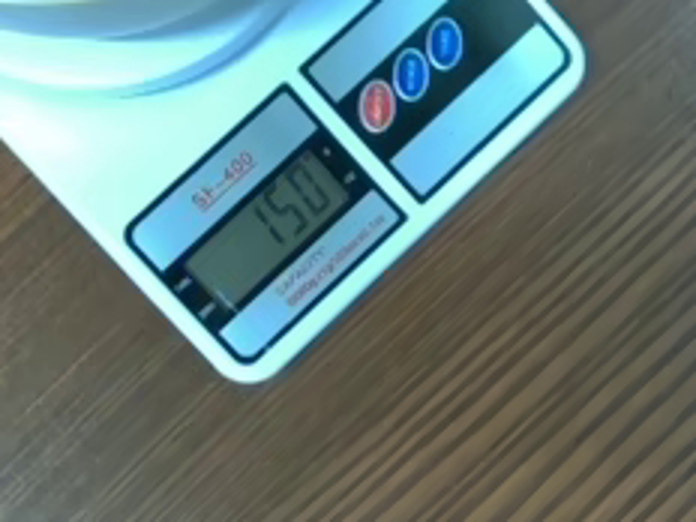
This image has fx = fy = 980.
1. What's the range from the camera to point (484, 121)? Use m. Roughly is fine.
0.31 m.
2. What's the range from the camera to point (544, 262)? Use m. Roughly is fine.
0.32 m.
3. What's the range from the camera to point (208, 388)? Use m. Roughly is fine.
0.30 m.
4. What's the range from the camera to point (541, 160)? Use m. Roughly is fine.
0.32 m.
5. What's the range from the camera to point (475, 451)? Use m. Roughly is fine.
0.31 m.
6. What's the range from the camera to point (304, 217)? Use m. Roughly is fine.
0.30 m.
